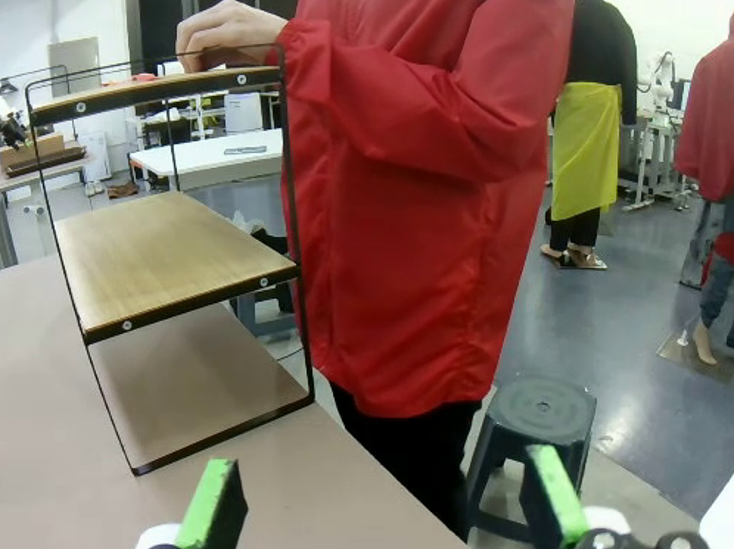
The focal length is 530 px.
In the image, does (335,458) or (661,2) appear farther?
(661,2)

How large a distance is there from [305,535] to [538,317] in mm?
2280

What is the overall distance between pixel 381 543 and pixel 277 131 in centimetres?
225.0

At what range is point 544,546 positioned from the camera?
0.346 feet

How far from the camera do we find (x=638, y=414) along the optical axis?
69.78 inches

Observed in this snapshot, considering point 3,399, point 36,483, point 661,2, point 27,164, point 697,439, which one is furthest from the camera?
point 661,2

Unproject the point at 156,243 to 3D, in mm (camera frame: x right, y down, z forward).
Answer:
(-237, -38, 569)

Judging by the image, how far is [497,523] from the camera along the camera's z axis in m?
1.227

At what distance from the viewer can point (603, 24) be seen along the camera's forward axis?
2385 millimetres

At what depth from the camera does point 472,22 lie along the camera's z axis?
0.464m

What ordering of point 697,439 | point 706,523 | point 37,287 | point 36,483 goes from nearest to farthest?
point 706,523 → point 36,483 → point 37,287 → point 697,439

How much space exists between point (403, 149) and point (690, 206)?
15.920 feet

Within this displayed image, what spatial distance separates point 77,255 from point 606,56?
274.4cm

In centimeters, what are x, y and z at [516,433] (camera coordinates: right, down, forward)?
(34.8, 36.4, 115.7)

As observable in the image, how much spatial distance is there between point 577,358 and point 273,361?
5.994 ft

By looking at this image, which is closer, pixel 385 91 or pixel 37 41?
pixel 385 91

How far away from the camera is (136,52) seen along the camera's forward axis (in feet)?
18.366

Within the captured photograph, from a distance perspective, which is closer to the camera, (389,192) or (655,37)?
(389,192)

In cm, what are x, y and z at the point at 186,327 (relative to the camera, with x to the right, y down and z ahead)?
(-25.8, 7.3, 72.6)

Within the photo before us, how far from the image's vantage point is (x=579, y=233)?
305.5 cm

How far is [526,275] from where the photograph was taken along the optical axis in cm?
294.7

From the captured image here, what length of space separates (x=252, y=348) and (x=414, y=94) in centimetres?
39.0

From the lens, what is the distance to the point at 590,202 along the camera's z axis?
2.878 meters
